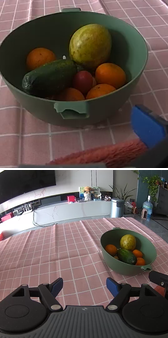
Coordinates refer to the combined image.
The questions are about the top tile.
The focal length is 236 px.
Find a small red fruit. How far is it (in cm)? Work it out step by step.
Position in the image: (82, 81)
Edges: (74, 75), (91, 87)
Size in the image = √((91 − 74)² + (87 − 75)²) = 21 px
True size ≈ 2.7 cm
Depth = focal length × true size / size in the image = 236 × 2.7 / 21 = 30.3 cm
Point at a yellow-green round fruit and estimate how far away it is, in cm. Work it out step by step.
Position in the image: (90, 42)
Edges: (69, 42), (110, 50)
Size in the image = √((110 − 69)² + (50 − 42)²) = 42 px
True size ≈ 6.0 cm
Depth = focal length × true size / size in the image = 236 × 6.0 / 42 = 33.7 cm
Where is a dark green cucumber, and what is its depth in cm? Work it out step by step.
Position in the image: (49, 78)
Edges: (44, 64), (56, 94)
Size in the image = √((56 − 44)² + (94 − 64)²) = 32 px
True size ≈ 3.6 cm
Depth = focal length × true size / size in the image = 236 × 3.6 / 32 = 26.6 cm
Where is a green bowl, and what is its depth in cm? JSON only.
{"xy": [137, 58], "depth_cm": 31.2}
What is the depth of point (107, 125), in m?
0.290
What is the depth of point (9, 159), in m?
0.257
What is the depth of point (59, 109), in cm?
21.5
